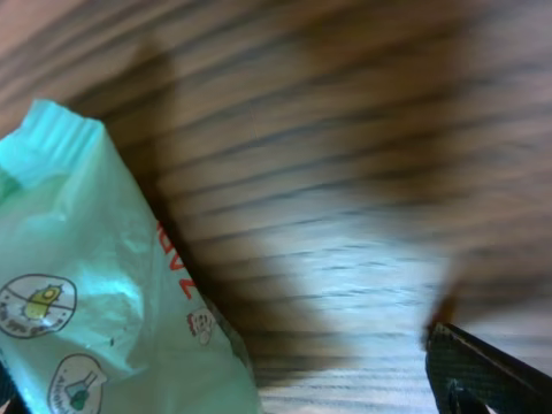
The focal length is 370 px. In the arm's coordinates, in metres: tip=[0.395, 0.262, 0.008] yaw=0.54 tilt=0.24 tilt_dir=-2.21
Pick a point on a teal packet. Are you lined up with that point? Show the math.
Teal packet: pixel (73, 286)
Spot straight below the gripper: (255, 303)
Offset right in the image: about -0.029 m
Offset up in the image: about 0.029 m
Image right, in the arm's axes = (cos(yaw), sin(yaw)) = (cos(0.54), sin(0.54)) = (0.858, 0.514)
Image up, in the arm's axes = (-sin(yaw), cos(yaw)) = (-0.514, 0.858)
Move = offset right * image right + offset up * image up = -0.029 * (0.858, 0.514) + 0.029 * (-0.514, 0.858) = (-0.040, 0.010) m
Target = tip + move = (0.395, 0.262) + (-0.040, 0.010) = (0.355, 0.272) m
Length of the move = sqrt((-0.040)^2 + 0.010^2) = 0.041 m
Lined up (within 0.02 m)? 0.041 >= 0.02, so no
